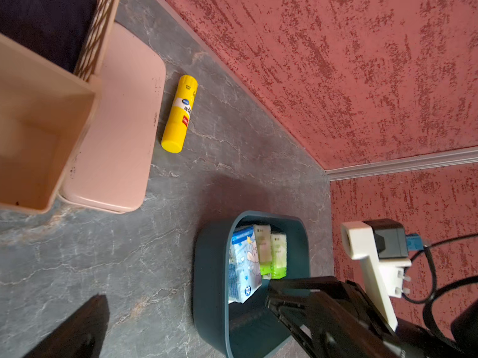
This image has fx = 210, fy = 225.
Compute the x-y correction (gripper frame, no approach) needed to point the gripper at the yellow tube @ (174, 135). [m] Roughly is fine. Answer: 0.04 left and 0.03 up
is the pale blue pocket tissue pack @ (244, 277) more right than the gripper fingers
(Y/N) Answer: Y
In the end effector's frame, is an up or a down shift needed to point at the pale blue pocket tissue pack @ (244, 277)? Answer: down
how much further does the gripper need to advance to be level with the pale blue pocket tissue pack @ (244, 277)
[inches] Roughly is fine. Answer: 4
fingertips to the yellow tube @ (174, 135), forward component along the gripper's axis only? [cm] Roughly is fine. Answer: 18
